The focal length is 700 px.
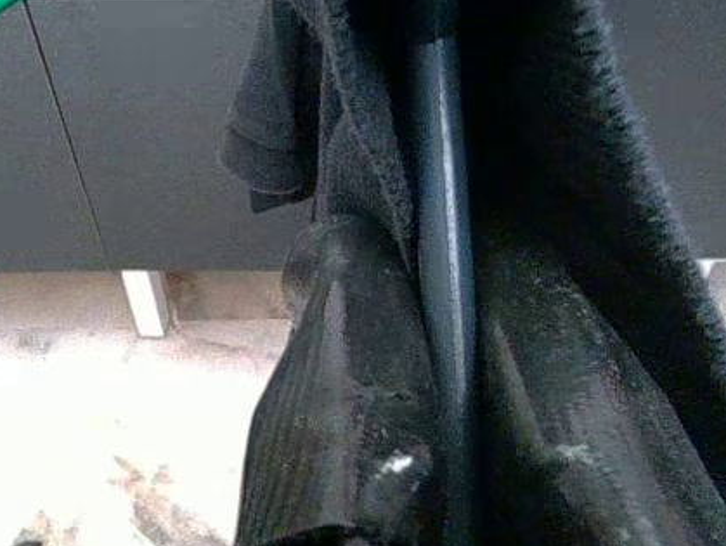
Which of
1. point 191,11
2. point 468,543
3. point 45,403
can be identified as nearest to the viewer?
point 468,543

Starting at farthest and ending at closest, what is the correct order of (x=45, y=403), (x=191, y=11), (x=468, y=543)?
(x=45, y=403), (x=191, y=11), (x=468, y=543)

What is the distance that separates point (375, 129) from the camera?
7.4 cm

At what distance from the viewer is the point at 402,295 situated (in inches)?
2.79

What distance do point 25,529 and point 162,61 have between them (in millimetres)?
563

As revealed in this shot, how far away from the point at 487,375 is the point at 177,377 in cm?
93.1

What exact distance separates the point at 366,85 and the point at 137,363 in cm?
95.6

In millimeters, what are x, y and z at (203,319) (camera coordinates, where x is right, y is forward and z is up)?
(-239, 1022, -69)

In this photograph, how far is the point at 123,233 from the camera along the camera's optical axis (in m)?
0.74

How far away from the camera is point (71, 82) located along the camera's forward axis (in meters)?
0.61

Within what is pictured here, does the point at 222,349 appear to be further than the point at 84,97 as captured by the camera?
Yes

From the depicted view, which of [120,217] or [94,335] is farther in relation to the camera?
[94,335]

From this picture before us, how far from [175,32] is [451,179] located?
562 mm

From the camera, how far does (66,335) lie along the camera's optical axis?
1.00m

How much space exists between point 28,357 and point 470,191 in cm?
102.0

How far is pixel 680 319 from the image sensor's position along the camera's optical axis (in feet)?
0.24

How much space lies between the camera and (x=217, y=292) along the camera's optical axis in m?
1.06

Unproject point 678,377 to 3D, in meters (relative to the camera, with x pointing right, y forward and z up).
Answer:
(0.034, 0.077, -0.011)

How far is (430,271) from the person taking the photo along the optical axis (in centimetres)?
7.2

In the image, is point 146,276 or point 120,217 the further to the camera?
point 146,276

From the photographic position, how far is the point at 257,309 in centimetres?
103.8

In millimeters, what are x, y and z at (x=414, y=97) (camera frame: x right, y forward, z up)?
(6, 79, 20)

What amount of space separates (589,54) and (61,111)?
0.65 m
